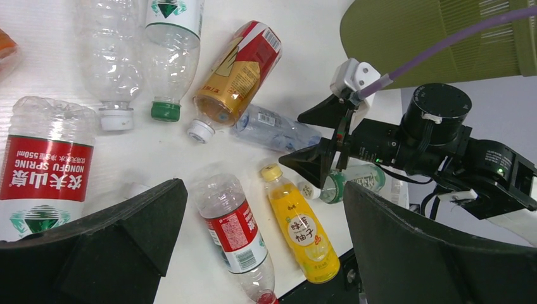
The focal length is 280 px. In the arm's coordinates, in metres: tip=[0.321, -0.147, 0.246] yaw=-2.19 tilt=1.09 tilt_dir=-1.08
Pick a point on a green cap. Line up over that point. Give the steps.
Green cap: at (164, 110)
Where the gripper would land: (142, 172)
Gap right in the picture ≈ 0.013 m
Gap up in the picture ≈ 0.072 m
Picture right, in the arm's axes = (cos(yaw), sin(yaw)) = (cos(-2.19), sin(-2.19)) = (-0.580, -0.814)
Picture up, in the arm's axes = (-sin(yaw), cos(yaw)) = (0.814, -0.580)
Move = gap right × picture right + gap up × picture up = 0.013 × (-0.580, -0.814) + 0.072 × (0.814, -0.580) = (0.051, -0.052) m
Target = tip + move = (0.321, -0.147) + (0.051, -0.052) = (0.372, -0.199) m
Distance to move = √(0.051² + (-0.052)²) = 0.073 m
Lined up before moving (within 0.02 m)? 0.073 ≥ 0.02, so no
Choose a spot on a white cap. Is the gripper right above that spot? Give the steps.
White cap: at (200, 131)
Where the gripper would land: (142, 172)
Gap right in the picture ≈ 0.054 m
Gap up in the picture ≈ 0.051 m
Picture right, in the arm's axes = (cos(yaw), sin(yaw)) = (cos(-2.19), sin(-2.19)) = (-0.580, -0.814)
Picture up, in the arm's axes = (-sin(yaw), cos(yaw)) = (0.814, -0.580)
Move = gap right × picture right + gap up × picture up = 0.054 × (-0.580, -0.814) + 0.051 × (0.814, -0.580) = (0.010, -0.074) m
Target = tip + move = (0.321, -0.147) + (0.010, -0.074) = (0.331, -0.221) m
Distance to move = √(0.010² + (-0.074)²) = 0.075 m
Lined up (within 0.02 m)? 0.075 ≥ 0.02, so no
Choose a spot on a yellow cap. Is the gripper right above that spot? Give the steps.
Yellow cap: at (271, 172)
Where the gripper would land: (142, 172)
Gap right in the picture ≈ 0.181 m
Gap up in the picture ≈ -0.002 m
Picture right, in the arm's axes = (cos(yaw), sin(yaw)) = (cos(-2.19), sin(-2.19)) = (-0.580, -0.814)
Picture up, in the arm's axes = (-sin(yaw), cos(yaw)) = (0.814, -0.580)
Move = gap right × picture right + gap up × picture up = 0.181 × (-0.580, -0.814) + (-0.002) × (0.814, -0.580) = (-0.107, -0.146) m
Target = tip + move = (0.321, -0.147) + (-0.107, -0.146) = (0.214, -0.293) m
Distance to move = √((-0.107)² + (-0.146)²) = 0.181 m
Lined up (within 0.02 m)? 0.181 ≥ 0.02, so no
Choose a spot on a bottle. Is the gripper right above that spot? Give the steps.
Bottle: at (304, 234)
Where the gripper would land: (142, 172)
Gap right in the picture ≈ 0.231 m
Gap up in the picture ≈ -0.102 m
Picture right, in the arm's axes = (cos(yaw), sin(yaw)) = (cos(-2.19), sin(-2.19)) = (-0.580, -0.814)
Picture up, in the arm's axes = (-sin(yaw), cos(yaw)) = (0.814, -0.580)
Move = gap right × picture right + gap up × picture up = 0.231 × (-0.580, -0.814) + (-0.102) × (0.814, -0.580) = (-0.217, -0.129) m
Target = tip + move = (0.321, -0.147) + (-0.217, -0.129) = (0.104, -0.276) m
Distance to move = √((-0.217)² + (-0.129)²) = 0.252 m
Lined up (within 0.02 m)? 0.252 ≥ 0.02, so no
